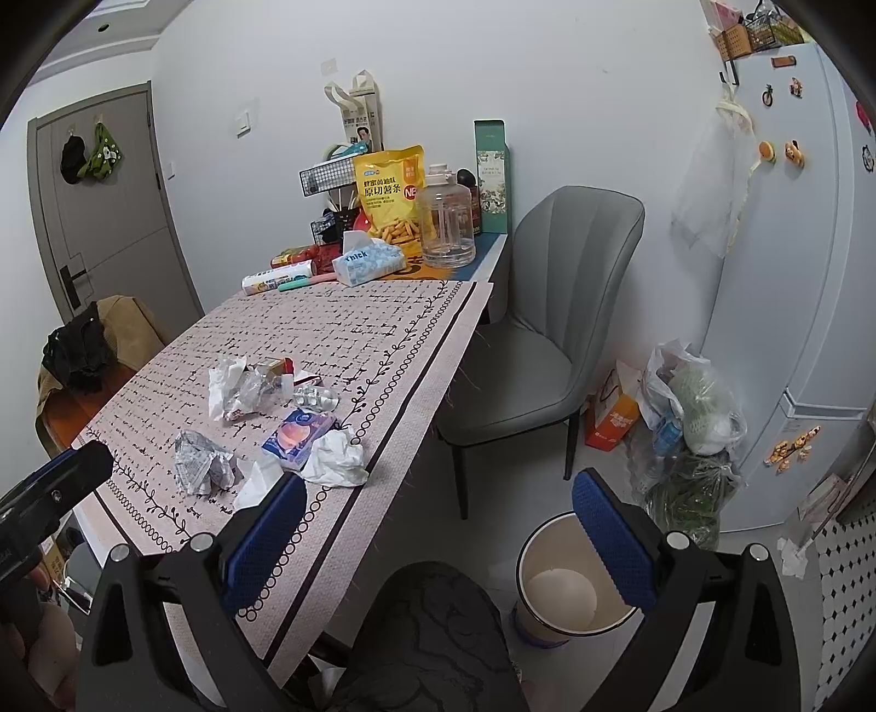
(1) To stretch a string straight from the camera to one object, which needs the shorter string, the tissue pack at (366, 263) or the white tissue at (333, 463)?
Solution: the white tissue
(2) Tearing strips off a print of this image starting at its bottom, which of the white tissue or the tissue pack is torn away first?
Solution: the white tissue
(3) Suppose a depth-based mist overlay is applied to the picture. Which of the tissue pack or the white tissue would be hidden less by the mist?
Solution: the white tissue
